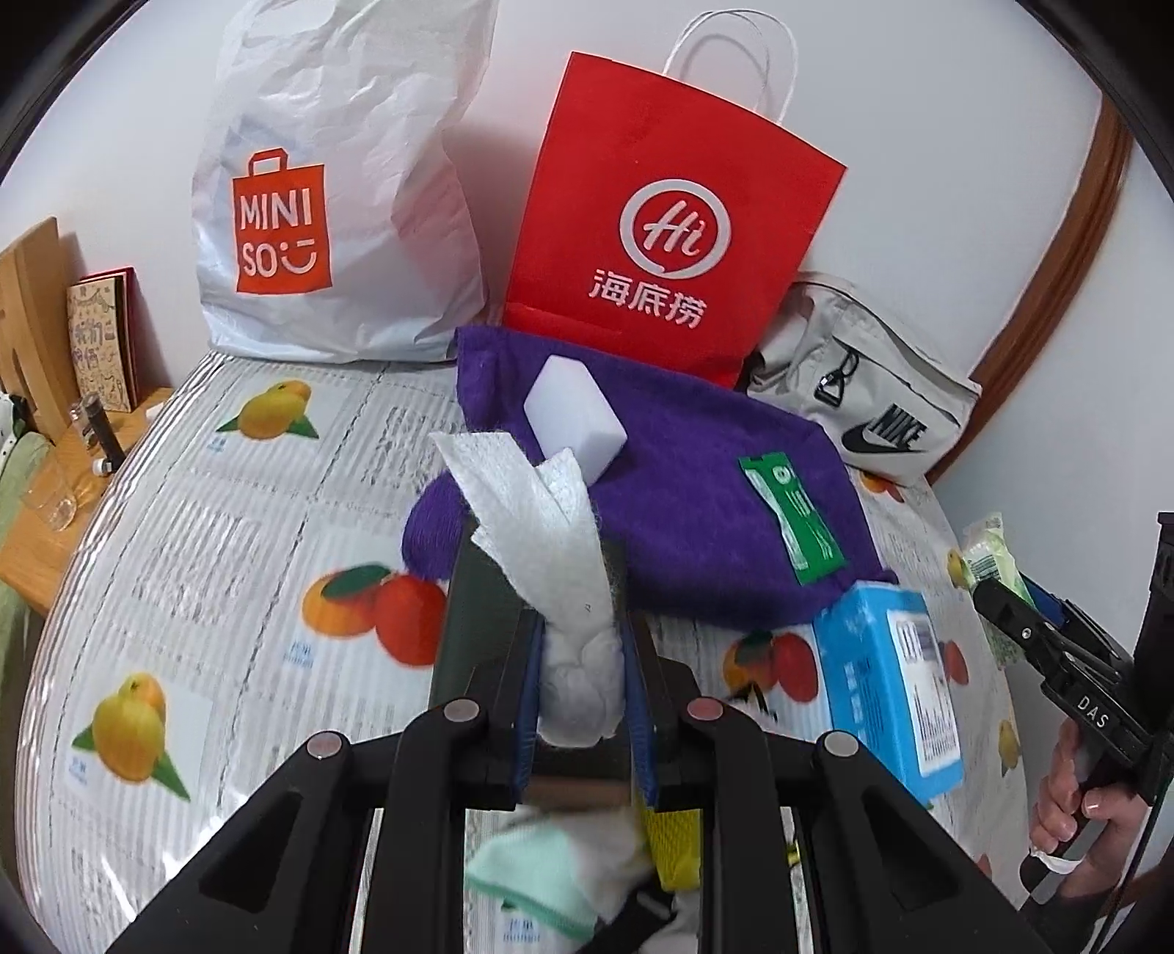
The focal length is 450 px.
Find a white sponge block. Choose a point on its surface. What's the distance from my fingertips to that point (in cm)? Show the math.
Where the fingertips would meet: pixel (579, 627), depth ≈ 13.1 cm
White sponge block: pixel (569, 412), depth ≈ 28.0 cm
Forward = object depth − fingertip depth = 28.0 − 13.1 = 14.9 cm
Right of the fingertips ≈ -0.7 cm
Down from the fingertips ≈ -9.6 cm
Straight-line distance = √(forward² + right² + down²) = √(14.9² + (-0.7)² + (-9.6)²) = 17.7 cm
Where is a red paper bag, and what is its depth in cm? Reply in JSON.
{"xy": [674, 213], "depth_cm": 28.0}
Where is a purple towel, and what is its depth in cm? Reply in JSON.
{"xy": [679, 459], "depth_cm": 35.7}
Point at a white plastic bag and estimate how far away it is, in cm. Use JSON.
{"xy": [336, 243], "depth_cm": 21.2}
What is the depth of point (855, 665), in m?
0.24
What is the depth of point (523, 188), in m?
0.34
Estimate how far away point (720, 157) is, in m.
0.24
